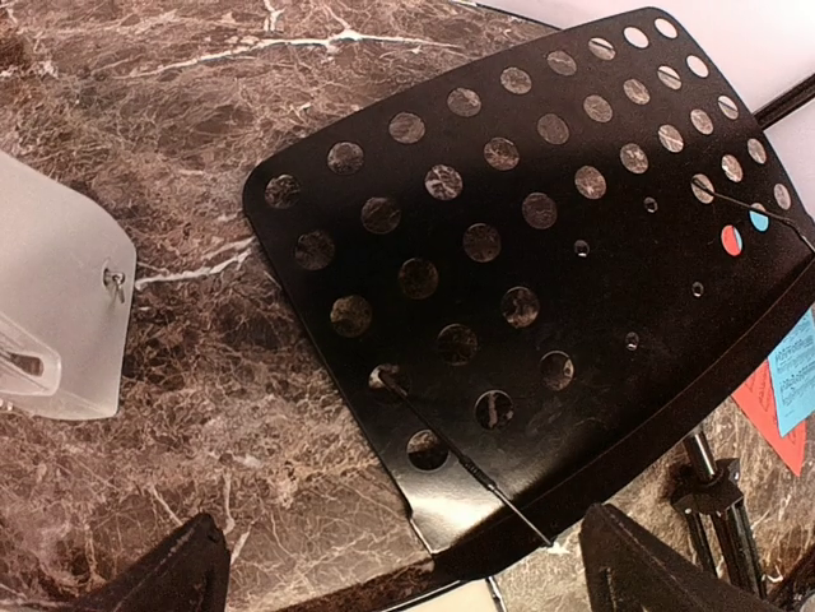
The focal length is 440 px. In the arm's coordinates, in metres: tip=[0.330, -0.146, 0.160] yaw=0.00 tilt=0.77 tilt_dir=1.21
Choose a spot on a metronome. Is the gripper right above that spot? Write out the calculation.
Metronome: pixel (57, 319)
Going straight down, the gripper lands at: (319, 481)
Offset right in the image ≈ -0.125 m
Offset up in the image ≈ 0.064 m
Image right, in the arm's axes = (cos(yaw), sin(yaw)) = (cos(0.00), sin(0.00)) = (1.000, 0.000)
Image up, in the arm's axes = (-sin(yaw), cos(yaw)) = (0.000, 1.000)
Move = offset right × image right + offset up × image up = -0.125 × (1.000, 0.000) + 0.064 × (0.000, 1.000) = (-0.125, 0.064) m
New position = tip + move = (0.330, -0.146) + (-0.125, 0.064) = (0.205, -0.082) m
Distance to move = √((-0.125)² + 0.064²) = 0.140 m
Lined up (within 0.02 m)? 0.140 ≥ 0.02, so no
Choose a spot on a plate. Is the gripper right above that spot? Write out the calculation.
Plate: pixel (510, 255)
Going straight down, the gripper lands at: (319, 481)
Offset right in the image ≈ 0.099 m
Offset up in the image ≈ 0.124 m
Image right, in the arm's axes = (cos(yaw), sin(yaw)) = (cos(0.00), sin(0.00)) = (1.000, 0.000)
Image up, in the arm's axes = (-sin(yaw), cos(yaw)) = (0.000, 1.000)
Move = offset right × image right + offset up × image up = 0.099 × (1.000, 0.000) + 0.124 × (0.000, 1.000) = (0.099, 0.124) m
New position = tip + move = (0.330, -0.146) + (0.099, 0.124) = (0.429, -0.022) m
Distance to move = √(0.099² + 0.124²) = 0.159 m
Lined up (within 0.02 m)? 0.159 ≥ 0.02, so no
